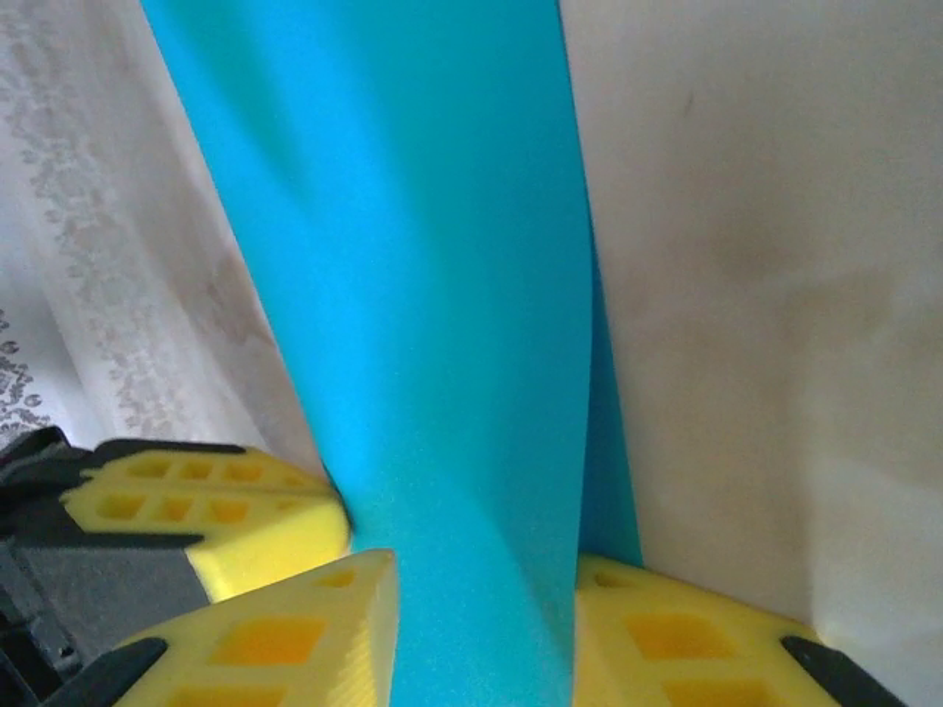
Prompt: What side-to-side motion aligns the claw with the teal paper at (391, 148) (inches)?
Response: left by 0.5 inches

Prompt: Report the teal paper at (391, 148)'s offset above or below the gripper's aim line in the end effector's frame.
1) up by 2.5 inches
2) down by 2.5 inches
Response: 1

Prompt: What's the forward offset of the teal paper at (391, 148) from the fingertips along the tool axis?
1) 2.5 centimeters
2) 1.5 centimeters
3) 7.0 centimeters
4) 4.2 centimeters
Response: 1

